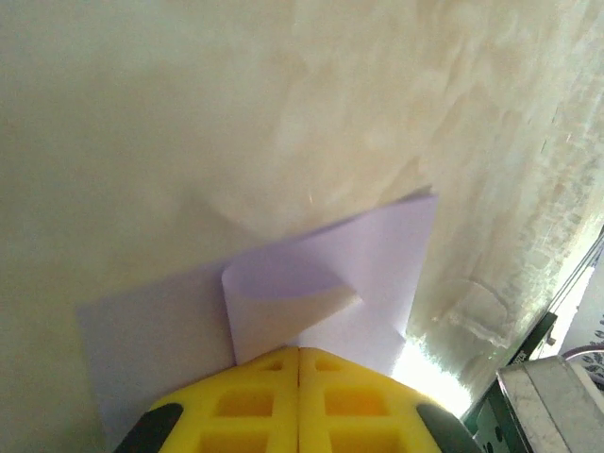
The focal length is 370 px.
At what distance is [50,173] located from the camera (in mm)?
45

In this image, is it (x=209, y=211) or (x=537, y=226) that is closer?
(x=209, y=211)

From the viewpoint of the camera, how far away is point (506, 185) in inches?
6.16

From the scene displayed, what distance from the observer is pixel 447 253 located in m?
0.140

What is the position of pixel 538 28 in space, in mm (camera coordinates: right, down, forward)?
(81, -67, 123)

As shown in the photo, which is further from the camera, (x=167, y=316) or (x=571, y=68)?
(x=571, y=68)

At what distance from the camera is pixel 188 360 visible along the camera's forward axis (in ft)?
0.232

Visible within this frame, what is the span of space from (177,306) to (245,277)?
1.4cm

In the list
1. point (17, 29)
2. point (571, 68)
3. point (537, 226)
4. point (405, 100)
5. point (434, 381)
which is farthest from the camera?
point (537, 226)

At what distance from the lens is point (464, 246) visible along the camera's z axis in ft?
0.490

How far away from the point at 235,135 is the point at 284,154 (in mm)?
11

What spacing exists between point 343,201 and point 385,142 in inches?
0.71

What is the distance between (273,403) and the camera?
0.067 metres

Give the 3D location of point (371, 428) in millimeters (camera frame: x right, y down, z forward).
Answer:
(12, 32, 59)

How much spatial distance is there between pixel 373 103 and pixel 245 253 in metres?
0.042

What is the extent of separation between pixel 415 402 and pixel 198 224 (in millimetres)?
49

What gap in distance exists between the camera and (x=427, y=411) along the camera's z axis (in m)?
0.063

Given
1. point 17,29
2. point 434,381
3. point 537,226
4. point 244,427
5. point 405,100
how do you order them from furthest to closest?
1. point 537,226
2. point 434,381
3. point 405,100
4. point 244,427
5. point 17,29

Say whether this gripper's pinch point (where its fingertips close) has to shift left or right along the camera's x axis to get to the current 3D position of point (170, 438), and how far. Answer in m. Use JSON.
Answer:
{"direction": "left", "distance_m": 0.020}

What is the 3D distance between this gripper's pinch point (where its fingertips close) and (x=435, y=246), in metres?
0.066

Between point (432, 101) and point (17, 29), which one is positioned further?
point (432, 101)

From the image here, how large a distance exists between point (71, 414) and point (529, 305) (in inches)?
13.18

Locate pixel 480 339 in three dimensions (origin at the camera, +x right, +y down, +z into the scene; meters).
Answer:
(0.114, 0.068, 0.227)

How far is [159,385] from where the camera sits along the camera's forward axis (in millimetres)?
68

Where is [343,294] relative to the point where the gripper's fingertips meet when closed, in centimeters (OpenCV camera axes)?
(1.2, -1.7, 0.6)

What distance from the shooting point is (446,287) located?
0.153 meters

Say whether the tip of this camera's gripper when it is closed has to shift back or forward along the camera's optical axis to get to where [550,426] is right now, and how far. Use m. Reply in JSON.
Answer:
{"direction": "forward", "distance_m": 0.024}
